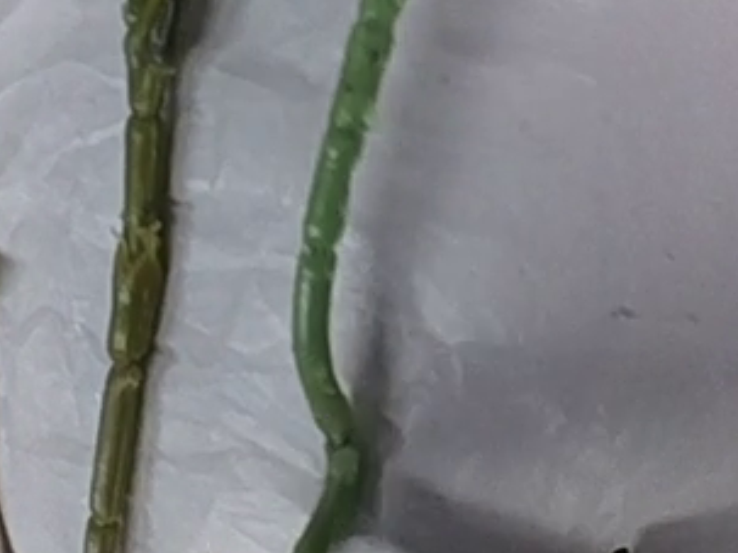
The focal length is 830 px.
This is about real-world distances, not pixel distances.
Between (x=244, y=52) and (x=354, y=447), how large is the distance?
0.053m

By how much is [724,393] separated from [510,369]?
2.5 cm

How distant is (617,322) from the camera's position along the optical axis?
0.297ft

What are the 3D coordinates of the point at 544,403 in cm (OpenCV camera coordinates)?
(2.0, 1.5, 9.6)

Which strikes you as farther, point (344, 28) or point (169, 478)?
point (169, 478)

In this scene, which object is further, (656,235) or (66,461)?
(66,461)

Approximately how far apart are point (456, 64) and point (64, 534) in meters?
0.105

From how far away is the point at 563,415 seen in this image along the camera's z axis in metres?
0.095

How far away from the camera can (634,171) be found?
8.7 cm

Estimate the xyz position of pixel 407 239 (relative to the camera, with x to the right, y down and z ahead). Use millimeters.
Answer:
(5, -4, 100)

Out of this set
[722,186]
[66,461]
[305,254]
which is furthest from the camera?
[66,461]

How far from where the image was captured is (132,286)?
0.117 m

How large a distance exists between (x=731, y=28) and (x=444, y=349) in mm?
50

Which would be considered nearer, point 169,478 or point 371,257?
point 371,257

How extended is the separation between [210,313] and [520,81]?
0.174ft

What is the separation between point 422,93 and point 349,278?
2.5cm

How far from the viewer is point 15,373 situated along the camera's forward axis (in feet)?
0.441

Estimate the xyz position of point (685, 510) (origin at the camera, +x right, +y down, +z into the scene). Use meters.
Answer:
(0.037, 0.028, 0.091)

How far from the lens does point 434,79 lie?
95 millimetres

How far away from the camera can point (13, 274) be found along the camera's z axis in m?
0.131

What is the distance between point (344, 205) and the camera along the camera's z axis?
103 mm

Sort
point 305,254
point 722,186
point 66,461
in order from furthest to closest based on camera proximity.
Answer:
point 66,461, point 305,254, point 722,186

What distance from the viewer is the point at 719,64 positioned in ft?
0.265
